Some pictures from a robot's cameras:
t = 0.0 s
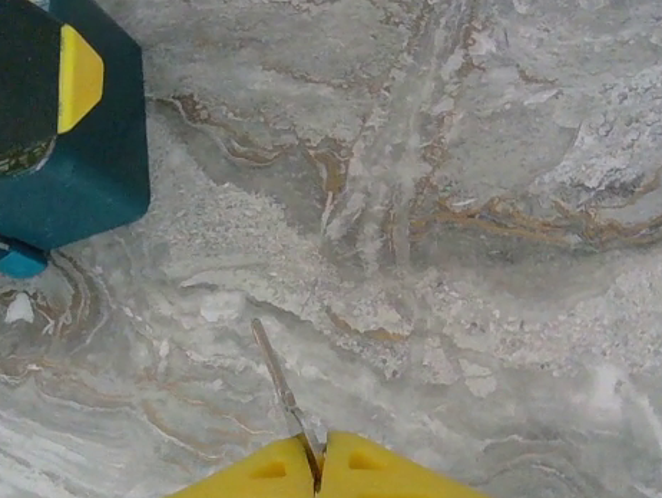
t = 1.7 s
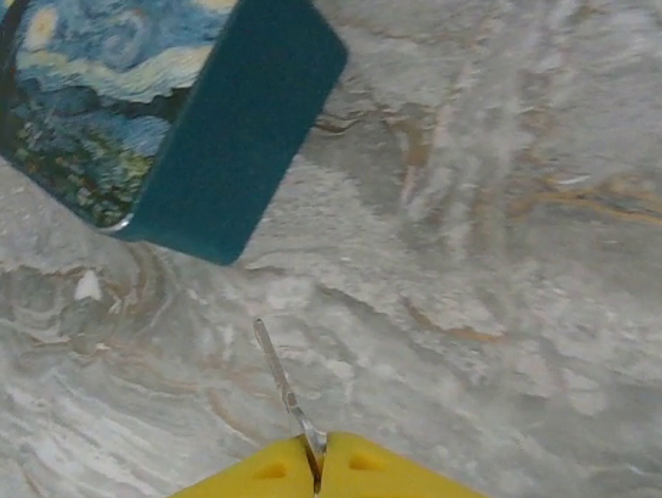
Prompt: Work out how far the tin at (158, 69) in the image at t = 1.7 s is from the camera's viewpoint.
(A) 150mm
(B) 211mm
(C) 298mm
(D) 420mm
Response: B

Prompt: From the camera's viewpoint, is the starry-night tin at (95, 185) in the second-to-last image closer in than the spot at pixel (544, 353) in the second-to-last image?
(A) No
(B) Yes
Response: A

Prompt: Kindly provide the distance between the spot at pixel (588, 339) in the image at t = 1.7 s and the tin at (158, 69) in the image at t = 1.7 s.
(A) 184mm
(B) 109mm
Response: A

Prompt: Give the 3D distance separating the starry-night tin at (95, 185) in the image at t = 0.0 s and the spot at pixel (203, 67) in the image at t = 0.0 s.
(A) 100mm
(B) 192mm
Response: A

